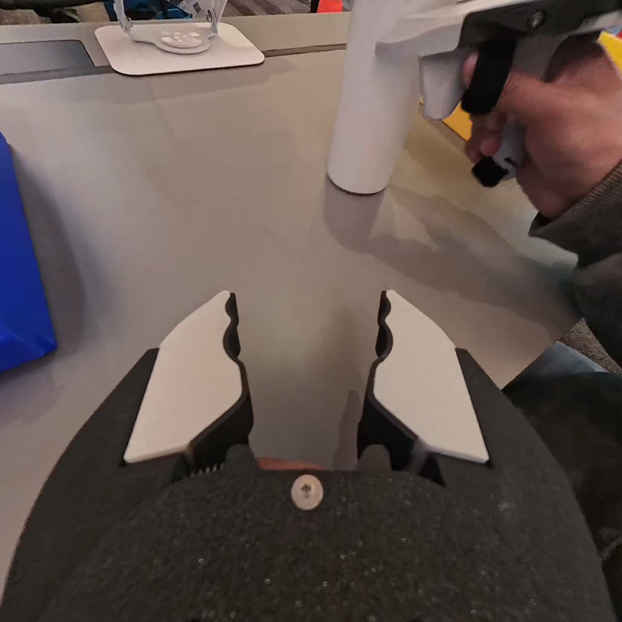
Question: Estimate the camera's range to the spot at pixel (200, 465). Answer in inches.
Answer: 2.5 in

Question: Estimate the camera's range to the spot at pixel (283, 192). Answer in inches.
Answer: 11.1 in

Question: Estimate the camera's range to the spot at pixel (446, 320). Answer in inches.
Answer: 8.9 in

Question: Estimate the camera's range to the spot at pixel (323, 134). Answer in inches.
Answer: 13.6 in

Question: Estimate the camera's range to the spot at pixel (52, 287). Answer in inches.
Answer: 7.9 in

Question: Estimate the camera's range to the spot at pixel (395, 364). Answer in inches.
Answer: 3.2 in

